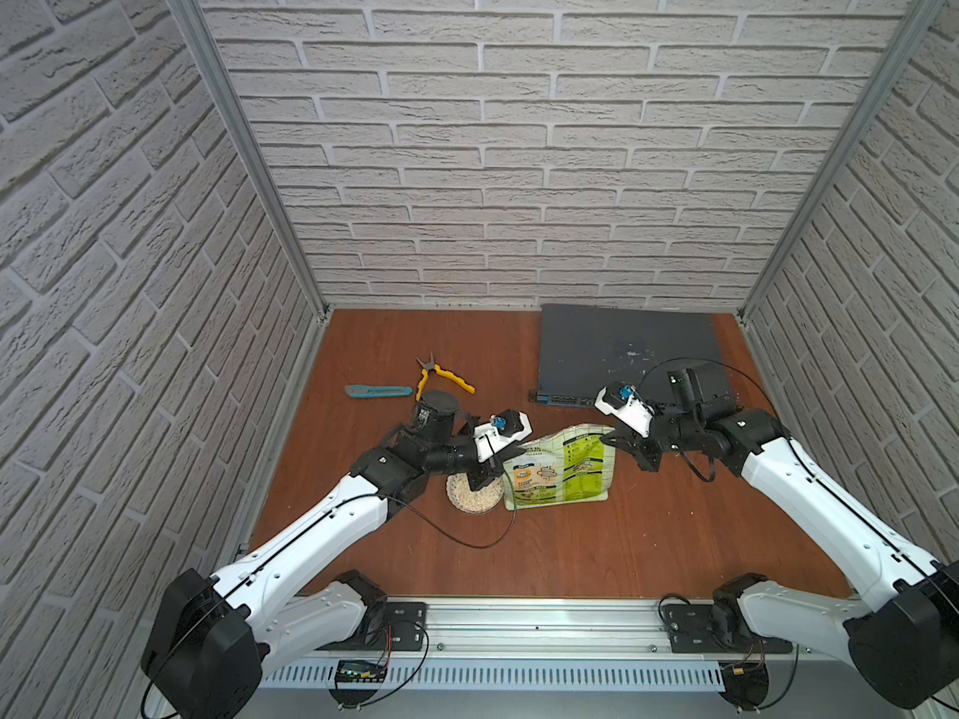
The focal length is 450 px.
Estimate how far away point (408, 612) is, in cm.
76.6
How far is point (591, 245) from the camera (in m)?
1.119
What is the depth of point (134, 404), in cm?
65.1
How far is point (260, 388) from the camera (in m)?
0.989
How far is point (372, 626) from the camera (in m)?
0.662
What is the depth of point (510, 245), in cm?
111.5
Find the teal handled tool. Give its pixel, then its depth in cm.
(354, 391), 104.7 cm
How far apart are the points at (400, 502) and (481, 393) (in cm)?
50.3
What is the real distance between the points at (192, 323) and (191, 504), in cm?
31.5
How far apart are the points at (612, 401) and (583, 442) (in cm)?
13.3
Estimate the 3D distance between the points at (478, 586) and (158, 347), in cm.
65.7
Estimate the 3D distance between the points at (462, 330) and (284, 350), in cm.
43.9
